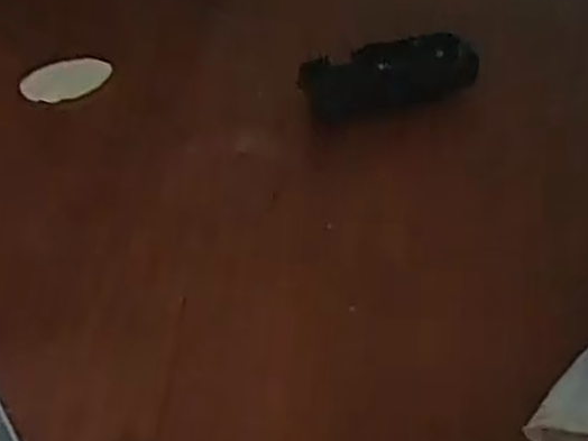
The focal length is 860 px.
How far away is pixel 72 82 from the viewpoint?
61.7 centimetres

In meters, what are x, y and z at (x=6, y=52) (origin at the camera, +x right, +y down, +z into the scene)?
(-0.382, -0.226, 1.187)

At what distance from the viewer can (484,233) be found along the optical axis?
0.524 metres

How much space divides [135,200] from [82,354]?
0.347ft

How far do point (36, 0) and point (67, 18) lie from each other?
0.135 ft

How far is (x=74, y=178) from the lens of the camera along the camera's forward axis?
0.547 metres

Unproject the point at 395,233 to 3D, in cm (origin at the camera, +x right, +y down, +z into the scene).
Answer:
(6.1, 0.8, 51.4)

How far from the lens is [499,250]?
0.527 m

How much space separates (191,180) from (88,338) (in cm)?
14.4

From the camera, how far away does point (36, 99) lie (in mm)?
613

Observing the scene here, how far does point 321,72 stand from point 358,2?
374mm

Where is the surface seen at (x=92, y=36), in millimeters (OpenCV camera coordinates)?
(-258, -239, 1135)

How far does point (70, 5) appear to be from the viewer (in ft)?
3.555

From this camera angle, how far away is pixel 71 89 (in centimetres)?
60.9

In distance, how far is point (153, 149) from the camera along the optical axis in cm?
52.7

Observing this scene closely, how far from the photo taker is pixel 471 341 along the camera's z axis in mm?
493

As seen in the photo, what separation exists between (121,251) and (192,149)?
111mm
